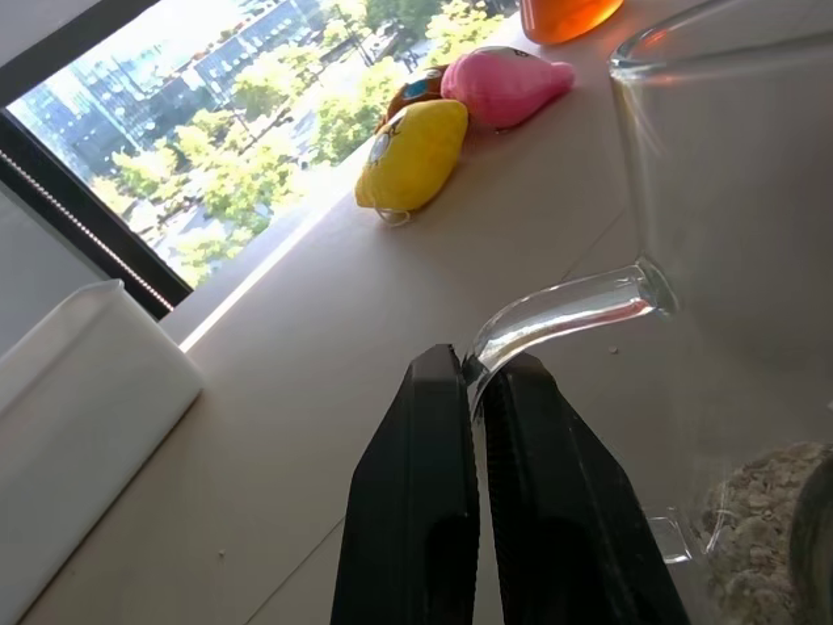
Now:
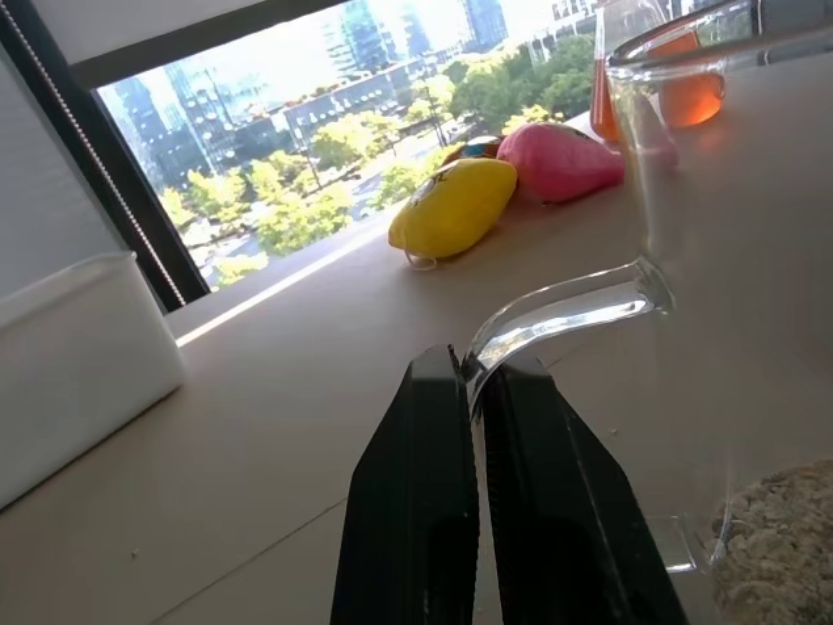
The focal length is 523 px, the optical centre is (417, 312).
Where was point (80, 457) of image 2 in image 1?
[131, 482]
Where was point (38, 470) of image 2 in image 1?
[100, 505]
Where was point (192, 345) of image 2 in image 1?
[196, 349]
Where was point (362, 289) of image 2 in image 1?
[343, 256]
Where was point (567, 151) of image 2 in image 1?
[511, 76]
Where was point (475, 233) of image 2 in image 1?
[440, 178]
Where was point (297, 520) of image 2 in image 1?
hidden
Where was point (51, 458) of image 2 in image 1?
[107, 491]
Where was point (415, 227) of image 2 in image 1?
[381, 186]
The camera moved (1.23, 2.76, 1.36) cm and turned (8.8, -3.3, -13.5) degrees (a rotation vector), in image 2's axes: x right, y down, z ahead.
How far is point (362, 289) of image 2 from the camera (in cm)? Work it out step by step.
In image 1: (343, 256)
Lens distortion: small
Without the rotation = (343, 256) rotated by (-8.8, 3.3, 13.5) degrees = (379, 324)
Disparity in y = 324 - 289 = 35 px
Pixels from centre = 324 - 312 = 12 px
Depth = (focal length × move down - pixels from centre × move ahead) / disparity = (523 × 2.76 - 12 × 1.36) / 35 = (1443.48 - 16.32) / 35 = 1427.16 / 35 = 40.8 cm
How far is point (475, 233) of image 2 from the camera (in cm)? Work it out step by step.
In image 1: (440, 178)
Lens distortion: small
Without the rotation = (440, 178) rotated by (-8.8, 3.3, 13.5) degrees = (490, 272)
Disparity in y = 272 - 233 = 39 px
Pixels from centre = 272 - 312 = -40 px
Depth = (focal length × move down - pixels from centre × move ahead) / disparity = (523 × 2.76 - (-40) × 1.36) / 39 = (1443.48 - (-54.4)) / 39 = 1497.88 / 39 = 38.4 cm
